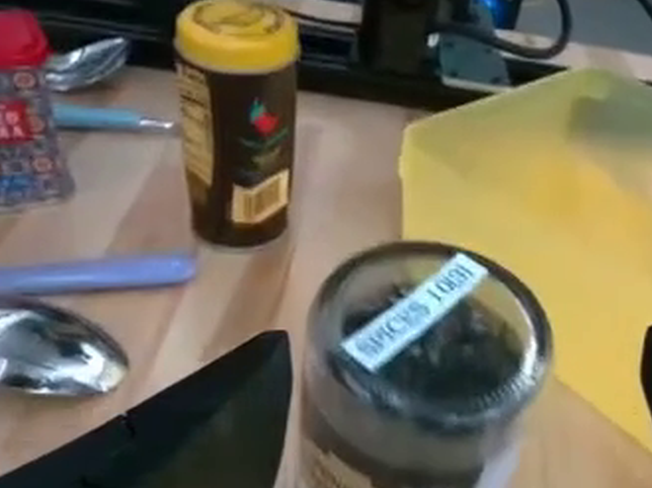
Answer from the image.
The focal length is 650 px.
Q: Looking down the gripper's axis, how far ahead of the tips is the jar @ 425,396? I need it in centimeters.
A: 1.8 cm
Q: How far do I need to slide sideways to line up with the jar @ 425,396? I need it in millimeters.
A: 10 mm to the left
